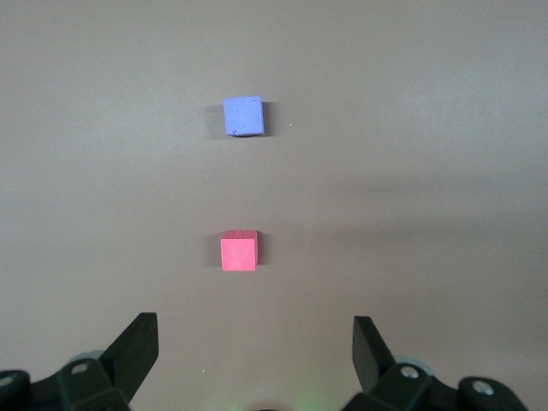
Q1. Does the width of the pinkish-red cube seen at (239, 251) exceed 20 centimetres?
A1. no

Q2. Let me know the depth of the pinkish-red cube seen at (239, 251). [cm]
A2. Looks like 58.5 centimetres.

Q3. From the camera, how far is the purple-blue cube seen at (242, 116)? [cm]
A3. Its depth is about 54.4 centimetres.

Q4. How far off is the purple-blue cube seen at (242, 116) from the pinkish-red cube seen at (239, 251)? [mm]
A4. Somewhere around 231 millimetres.

